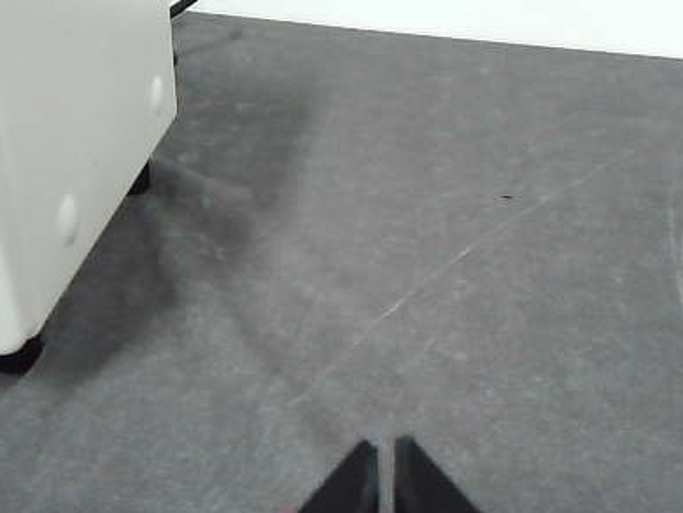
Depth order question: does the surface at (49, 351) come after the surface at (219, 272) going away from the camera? no
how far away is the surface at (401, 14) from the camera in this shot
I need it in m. 0.670
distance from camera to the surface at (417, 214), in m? 0.421
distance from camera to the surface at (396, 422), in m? 0.289
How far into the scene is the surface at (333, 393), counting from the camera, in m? 0.301
